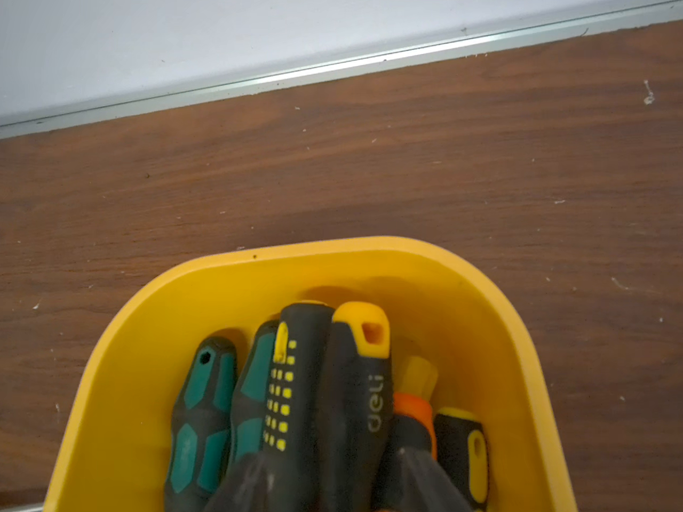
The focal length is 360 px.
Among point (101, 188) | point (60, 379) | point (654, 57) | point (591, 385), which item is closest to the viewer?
point (591, 385)

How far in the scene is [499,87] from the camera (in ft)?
0.861

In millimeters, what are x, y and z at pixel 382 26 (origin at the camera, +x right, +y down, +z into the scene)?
(31, -166, 289)

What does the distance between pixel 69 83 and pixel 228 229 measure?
234mm

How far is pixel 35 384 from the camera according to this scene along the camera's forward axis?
0.702ft

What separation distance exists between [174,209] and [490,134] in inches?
8.91

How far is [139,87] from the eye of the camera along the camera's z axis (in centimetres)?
32.9

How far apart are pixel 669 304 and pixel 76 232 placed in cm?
37.8

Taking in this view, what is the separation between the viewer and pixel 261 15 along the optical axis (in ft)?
0.923

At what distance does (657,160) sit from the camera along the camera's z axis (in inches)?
8.46

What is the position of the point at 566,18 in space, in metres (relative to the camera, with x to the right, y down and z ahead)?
(0.163, -0.161, 0.279)

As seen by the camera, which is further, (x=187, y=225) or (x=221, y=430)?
(x=187, y=225)

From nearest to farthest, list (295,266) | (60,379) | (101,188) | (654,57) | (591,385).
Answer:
(295,266) < (591,385) < (60,379) < (654,57) < (101,188)

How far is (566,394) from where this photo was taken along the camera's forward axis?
0.545 feet

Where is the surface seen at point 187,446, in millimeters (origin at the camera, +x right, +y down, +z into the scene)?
(-64, 74, 142)

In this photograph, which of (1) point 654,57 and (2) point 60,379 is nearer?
(2) point 60,379

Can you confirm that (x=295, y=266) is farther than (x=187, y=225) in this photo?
No

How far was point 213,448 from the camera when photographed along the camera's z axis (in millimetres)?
143

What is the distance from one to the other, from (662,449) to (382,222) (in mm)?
159

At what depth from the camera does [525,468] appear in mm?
118

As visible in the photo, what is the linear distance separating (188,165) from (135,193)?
0.048m

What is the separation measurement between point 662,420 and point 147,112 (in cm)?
40.0

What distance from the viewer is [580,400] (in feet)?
0.538
